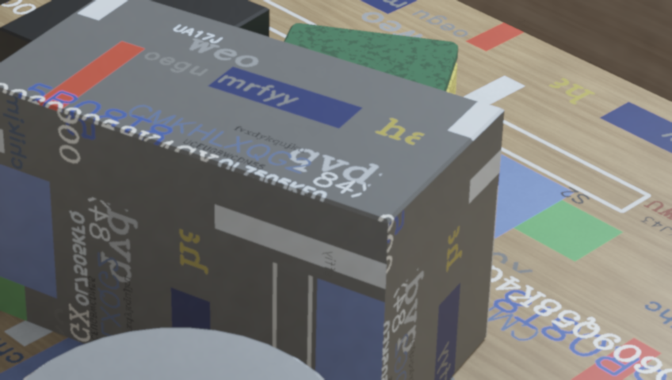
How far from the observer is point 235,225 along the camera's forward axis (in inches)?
21.00

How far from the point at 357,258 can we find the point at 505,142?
179 mm

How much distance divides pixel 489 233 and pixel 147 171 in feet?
0.322

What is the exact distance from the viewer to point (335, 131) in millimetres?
540

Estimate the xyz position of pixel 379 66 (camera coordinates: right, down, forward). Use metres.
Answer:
(0.014, -0.041, 0.675)

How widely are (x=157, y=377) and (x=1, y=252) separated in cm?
19.3

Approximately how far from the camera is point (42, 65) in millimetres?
566

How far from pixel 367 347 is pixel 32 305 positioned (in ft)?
0.371

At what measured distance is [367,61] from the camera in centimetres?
67.7

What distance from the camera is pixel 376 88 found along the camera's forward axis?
55.9 cm

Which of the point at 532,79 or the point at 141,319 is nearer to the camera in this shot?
the point at 141,319

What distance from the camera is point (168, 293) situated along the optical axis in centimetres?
55.9

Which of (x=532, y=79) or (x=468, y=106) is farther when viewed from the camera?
(x=532, y=79)

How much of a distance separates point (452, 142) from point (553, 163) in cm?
14.4

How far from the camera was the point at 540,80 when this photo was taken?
2.362 feet

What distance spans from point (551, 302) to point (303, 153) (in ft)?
0.379

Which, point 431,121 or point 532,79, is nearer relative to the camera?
point 431,121

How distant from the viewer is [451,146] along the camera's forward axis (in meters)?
0.535

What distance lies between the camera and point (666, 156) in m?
0.680

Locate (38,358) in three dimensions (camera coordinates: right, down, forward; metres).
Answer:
(-0.084, 0.048, 0.582)

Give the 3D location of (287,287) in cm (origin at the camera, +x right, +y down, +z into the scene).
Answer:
(-1.3, 2.5, 53.4)
